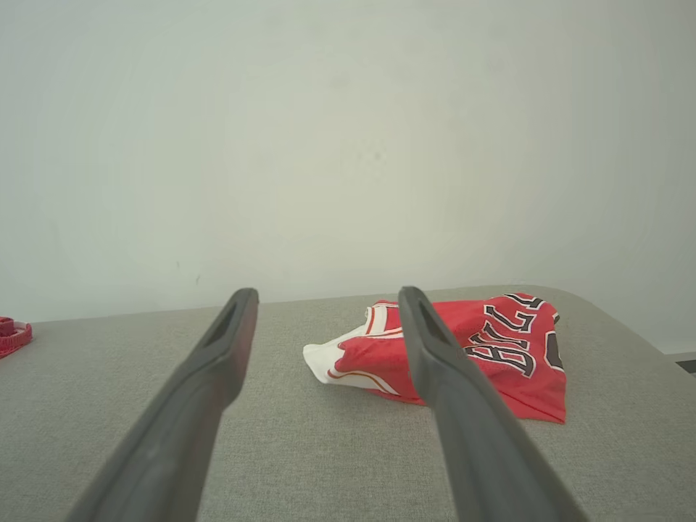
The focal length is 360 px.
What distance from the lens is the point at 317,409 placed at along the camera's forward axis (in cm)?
31.2

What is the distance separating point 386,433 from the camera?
0.28 m

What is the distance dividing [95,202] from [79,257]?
12.1cm

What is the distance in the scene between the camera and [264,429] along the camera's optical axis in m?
0.29

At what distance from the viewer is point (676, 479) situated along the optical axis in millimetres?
220

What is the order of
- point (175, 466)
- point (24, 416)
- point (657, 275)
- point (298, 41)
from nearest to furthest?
point (175, 466), point (24, 416), point (298, 41), point (657, 275)

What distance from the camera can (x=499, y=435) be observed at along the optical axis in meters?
0.06

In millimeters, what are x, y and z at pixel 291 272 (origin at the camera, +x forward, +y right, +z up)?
(673, -107, -23)

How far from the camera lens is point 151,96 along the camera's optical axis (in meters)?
0.60

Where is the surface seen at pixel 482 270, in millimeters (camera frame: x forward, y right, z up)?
(658, 246, -19)

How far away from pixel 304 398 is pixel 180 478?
0.28 metres

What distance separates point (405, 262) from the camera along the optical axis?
0.66 m

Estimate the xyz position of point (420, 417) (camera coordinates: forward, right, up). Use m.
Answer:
(0.291, 0.061, -0.132)

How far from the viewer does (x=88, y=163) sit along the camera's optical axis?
0.63 metres

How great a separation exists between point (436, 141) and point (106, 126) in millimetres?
561

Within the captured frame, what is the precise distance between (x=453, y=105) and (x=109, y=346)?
618 millimetres

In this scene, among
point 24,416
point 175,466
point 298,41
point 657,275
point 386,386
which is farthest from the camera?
point 657,275

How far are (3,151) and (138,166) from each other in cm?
25.7

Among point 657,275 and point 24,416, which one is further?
point 657,275

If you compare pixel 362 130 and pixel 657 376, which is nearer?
pixel 657 376

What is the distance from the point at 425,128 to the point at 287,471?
0.54 m

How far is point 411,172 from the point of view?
0.62m

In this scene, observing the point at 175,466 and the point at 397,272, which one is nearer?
the point at 175,466
